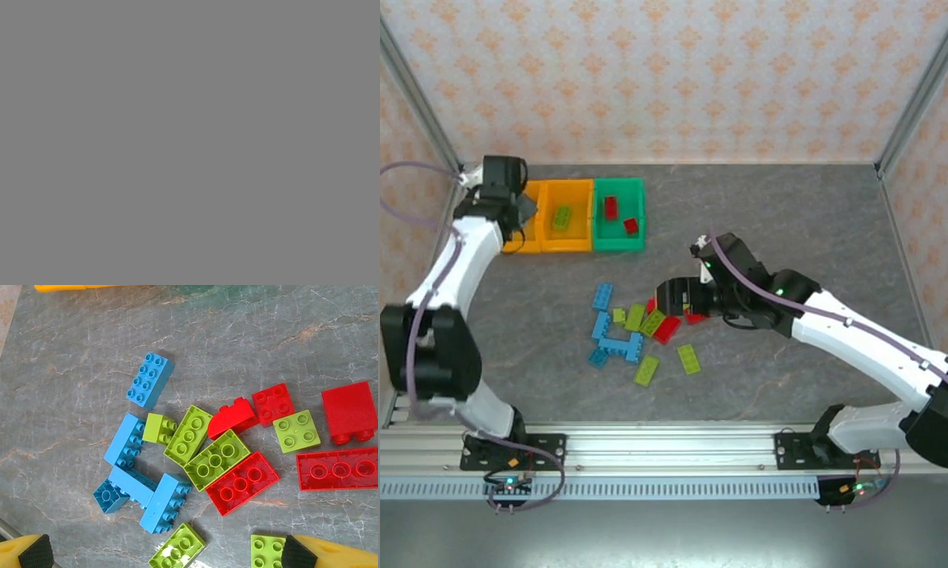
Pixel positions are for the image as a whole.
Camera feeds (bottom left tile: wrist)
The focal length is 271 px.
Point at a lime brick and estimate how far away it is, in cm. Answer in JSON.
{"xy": [176, 553], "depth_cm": 28.9}
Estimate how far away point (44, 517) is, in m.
0.408
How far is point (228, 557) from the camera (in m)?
0.269
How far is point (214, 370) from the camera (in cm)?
30.5
